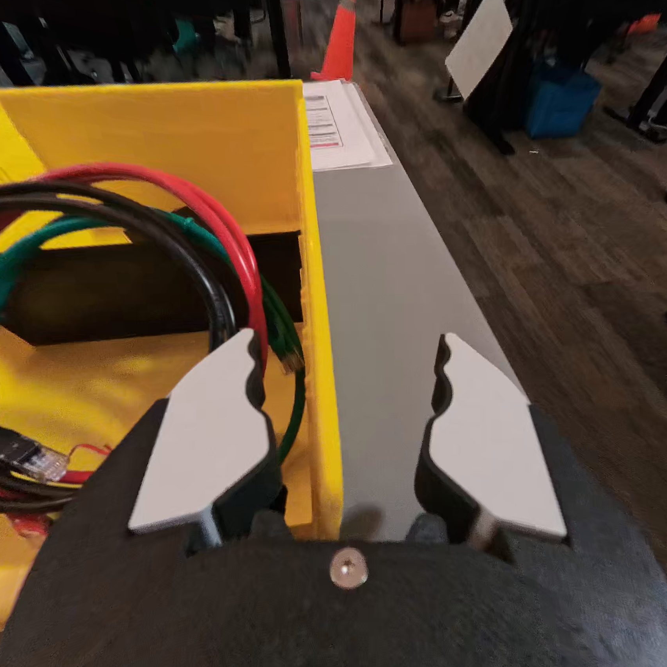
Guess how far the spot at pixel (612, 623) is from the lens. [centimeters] 4.4 cm
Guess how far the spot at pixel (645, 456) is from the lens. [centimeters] 82.7 cm
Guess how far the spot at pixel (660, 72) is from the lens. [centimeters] 189.0 cm
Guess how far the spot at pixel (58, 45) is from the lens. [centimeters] 160.7 cm
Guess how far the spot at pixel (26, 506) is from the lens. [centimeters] 13.3 cm
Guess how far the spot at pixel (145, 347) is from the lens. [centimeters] 22.4 cm
